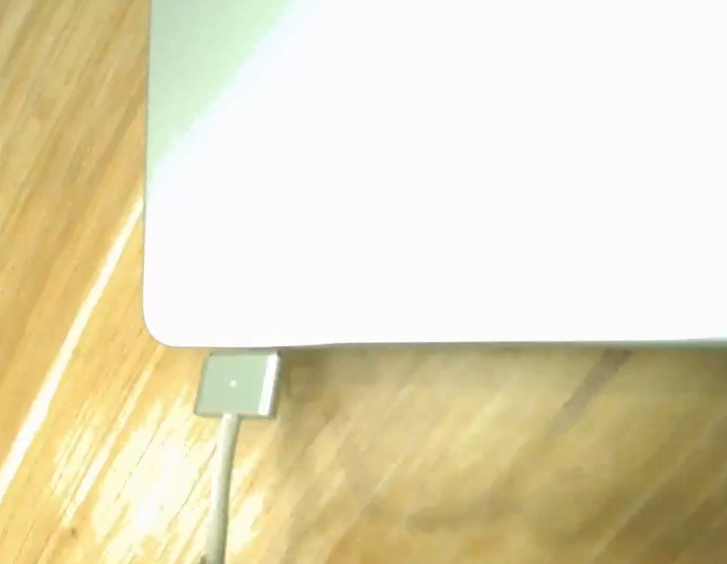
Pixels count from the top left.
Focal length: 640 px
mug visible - no
closed silver MacBook (x, y) - x=558, y=75
nearer to lens (the spot at x=642, y=238 / the spot at x=65, y=316) - the spot at x=642, y=238
